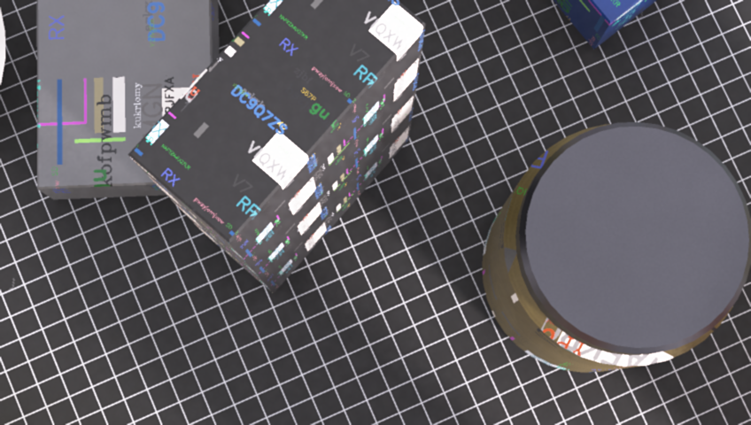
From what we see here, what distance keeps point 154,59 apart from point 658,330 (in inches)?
9.33

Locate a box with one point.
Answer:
[289, 127]

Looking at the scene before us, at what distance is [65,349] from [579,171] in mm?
239

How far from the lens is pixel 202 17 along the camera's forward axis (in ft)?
1.77

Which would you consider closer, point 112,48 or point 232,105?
point 232,105

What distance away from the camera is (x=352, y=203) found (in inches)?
21.90

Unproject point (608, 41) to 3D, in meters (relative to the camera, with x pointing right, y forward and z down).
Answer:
(0.103, 0.569, -0.075)

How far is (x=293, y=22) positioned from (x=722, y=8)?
10.11 inches

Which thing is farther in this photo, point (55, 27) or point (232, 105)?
point (55, 27)

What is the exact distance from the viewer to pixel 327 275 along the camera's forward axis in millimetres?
553

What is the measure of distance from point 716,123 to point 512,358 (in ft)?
0.45

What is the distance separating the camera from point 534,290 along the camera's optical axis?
0.44 meters

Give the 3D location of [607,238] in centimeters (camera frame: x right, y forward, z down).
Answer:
(7.9, 43.9, 0.9)

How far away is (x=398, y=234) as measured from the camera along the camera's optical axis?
556 mm

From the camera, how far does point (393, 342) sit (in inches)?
21.60

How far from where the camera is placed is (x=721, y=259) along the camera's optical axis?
0.44 metres

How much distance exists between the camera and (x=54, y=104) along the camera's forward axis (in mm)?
534

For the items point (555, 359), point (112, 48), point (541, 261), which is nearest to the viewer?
point (541, 261)
